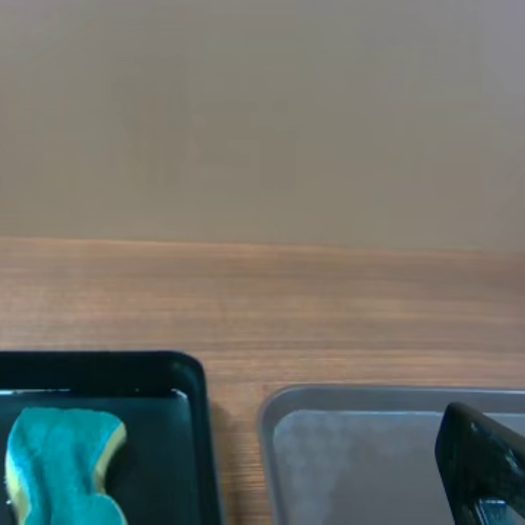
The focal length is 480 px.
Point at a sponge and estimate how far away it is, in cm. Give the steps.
Position in the image: (64, 442)
Endpoints: (6, 466), (107, 466)
Span in the image = 107 - 6 = 101 px
Physical span ≈ 5.8 cm
Depth = focal length * physical span / span in the image = 480 * 5.8 / 101 = 27.6 cm
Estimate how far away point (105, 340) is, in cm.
43.3
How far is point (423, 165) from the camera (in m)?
0.592
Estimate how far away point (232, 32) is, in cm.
51.0
